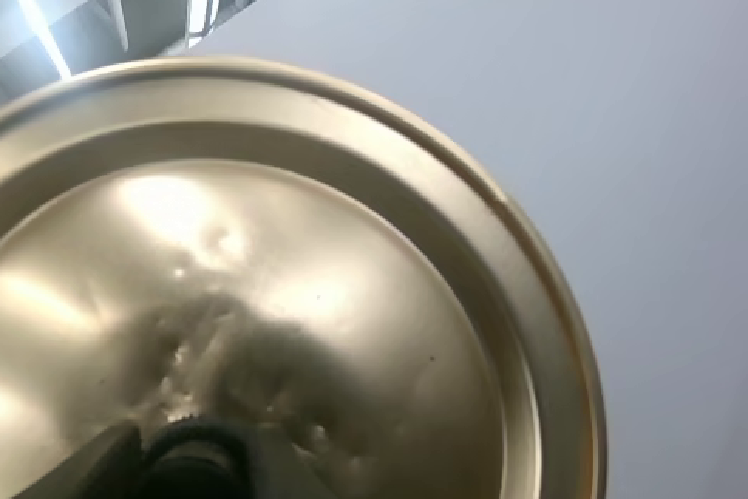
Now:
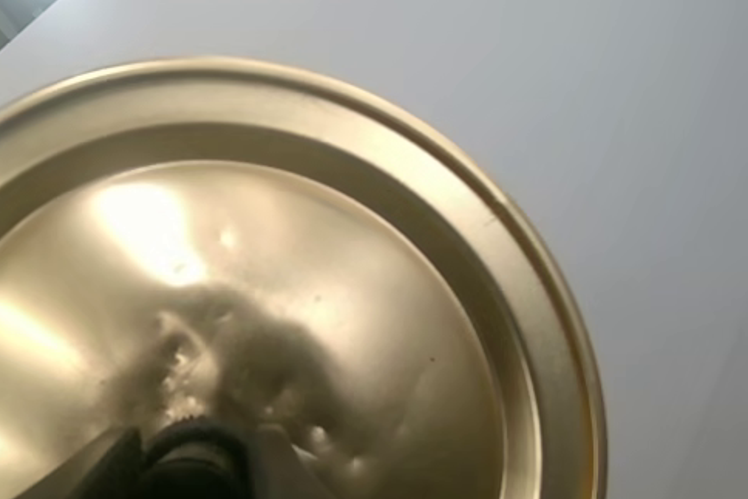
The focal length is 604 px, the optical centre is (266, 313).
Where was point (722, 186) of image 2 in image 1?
[690, 330]
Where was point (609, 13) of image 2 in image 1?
[580, 167]
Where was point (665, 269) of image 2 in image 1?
[640, 407]
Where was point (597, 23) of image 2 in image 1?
[569, 176]
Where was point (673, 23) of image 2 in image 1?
[637, 181]
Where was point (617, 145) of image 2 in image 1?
[591, 287]
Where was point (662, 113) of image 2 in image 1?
[631, 260]
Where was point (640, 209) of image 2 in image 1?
[614, 348]
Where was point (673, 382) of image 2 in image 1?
out of view
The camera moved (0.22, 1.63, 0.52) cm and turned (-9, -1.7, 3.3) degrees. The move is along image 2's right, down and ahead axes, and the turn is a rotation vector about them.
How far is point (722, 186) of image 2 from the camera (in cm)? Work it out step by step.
In image 1: (690, 330)
Lens distortion: too large to triangulate
Depth by eye ≈ 42.4 cm
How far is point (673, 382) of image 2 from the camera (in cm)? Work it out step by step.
In image 1: out of view, so can't triangulate
Depth by eye ≈ 46.0 cm
